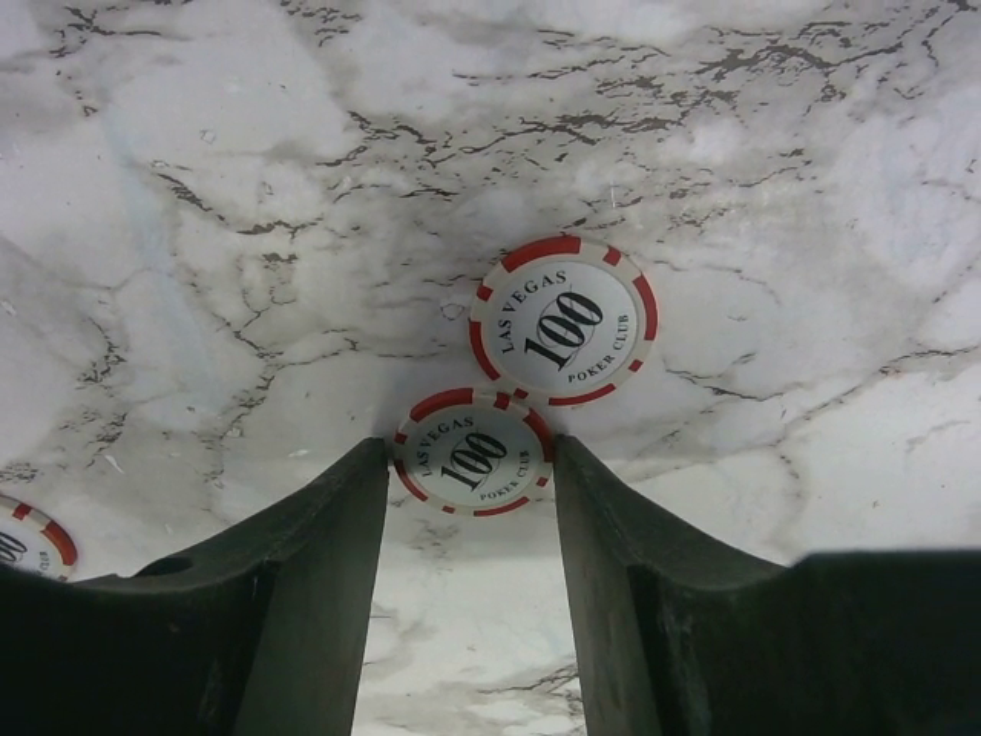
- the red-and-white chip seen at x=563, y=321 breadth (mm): 40
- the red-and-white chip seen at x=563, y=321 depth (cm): 13
